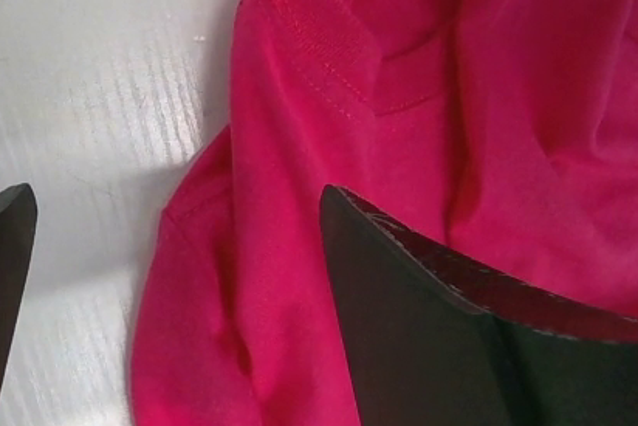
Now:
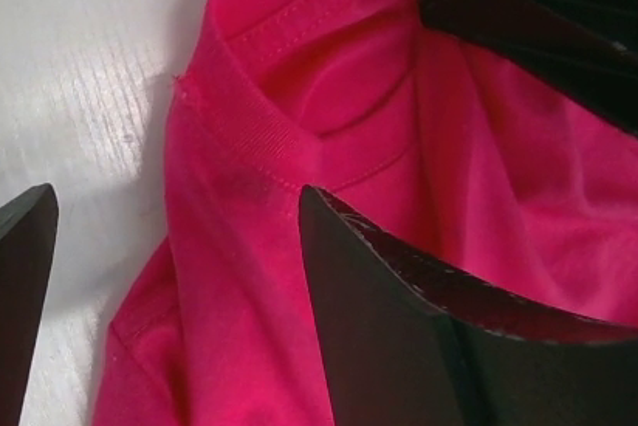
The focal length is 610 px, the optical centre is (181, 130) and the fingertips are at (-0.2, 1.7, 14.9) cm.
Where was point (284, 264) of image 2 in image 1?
[337, 163]
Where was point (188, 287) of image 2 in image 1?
[242, 174]
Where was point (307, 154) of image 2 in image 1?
[371, 61]
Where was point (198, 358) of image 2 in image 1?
[246, 242]
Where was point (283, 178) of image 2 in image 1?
[346, 78]
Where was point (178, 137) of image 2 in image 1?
[254, 28]
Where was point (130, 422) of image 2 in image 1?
[178, 296]
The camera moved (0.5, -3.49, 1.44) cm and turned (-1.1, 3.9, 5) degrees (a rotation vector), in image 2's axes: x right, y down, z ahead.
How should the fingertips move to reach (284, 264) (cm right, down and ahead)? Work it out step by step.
Match in image 1: (337, 163)
Lens distortion: small
With the camera's turn undone = (337, 163) rotated by (1.1, -3.9, -5) degrees = (295, 139)
Disparity in y = 139 - 264 = -125 px
Pixels from centre = 139 - 130 = 9 px
Depth = (focal length * move down - pixels from centre * move ahead) / disparity = (610 * (-3.49) - 9 * 1.44) / (-125) = (-2128.9 - 12.96) / (-125) = -2141.86 / (-125) = 17.1 cm
Right of the camera = (x - centre x) * depth / focal length = (284 - 181) * 17.1 / 610 = 2.9 cm
Down from the camera = (y - centre y) * depth / focal length = (264 - 130) * 17.1 / 610 = 3.8 cm
Offset = (right, down, depth) - fingertips = (2.9, 3.8, 17.1) - (-0.2, 1.7, 14.9) = (3.1, 2.1, 2.2) cm
If I closed now, would that point be between the fingertips? no
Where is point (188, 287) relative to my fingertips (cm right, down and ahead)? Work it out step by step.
Match in image 1: (242, 174)
Lens distortion: small
With the camera's turn undone = (242, 174) rotated by (1.1, -3.9, -5) degrees = (203, 158)
Disparity in y = 158 - 287 = -129 px
Pixels from centre = 158 - 130 = 28 px
Depth = (focal length * move down - pixels from centre * move ahead) / disparity = (610 * (-3.49) - 28 * 1.44) / (-129) = (-2128.9 - 40.32) / (-129) = -2169.22 / (-129) = 16.8 cm
Right of the camera = (x - centre x) * depth / focal length = (188 - 181) * 16.8 / 610 = 0.2 cm
Down from the camera = (y - centre y) * depth / focal length = (287 - 130) * 16.8 / 610 = 4.3 cm
Offset = (right, down, depth) - fingertips = (0.2, 4.3, 16.8) - (-0.2, 1.7, 14.9) = (0.4, 2.6, 1.9) cm
If I closed now, would that point be between the fingertips? no
